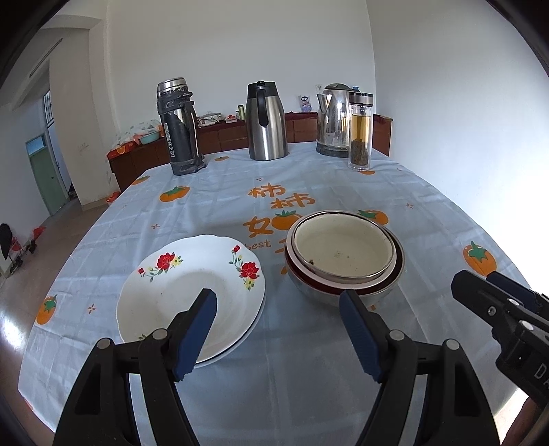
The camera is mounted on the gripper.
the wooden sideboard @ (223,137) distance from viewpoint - 2.092 metres
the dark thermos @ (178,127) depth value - 0.541 metres
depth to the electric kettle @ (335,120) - 0.586 metres
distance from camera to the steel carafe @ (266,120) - 0.535 metres
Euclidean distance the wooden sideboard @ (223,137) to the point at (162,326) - 2.285 metres
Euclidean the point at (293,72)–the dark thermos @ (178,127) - 2.258 metres
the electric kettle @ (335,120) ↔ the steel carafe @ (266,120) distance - 0.226 metres
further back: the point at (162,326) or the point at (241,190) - The point at (241,190)
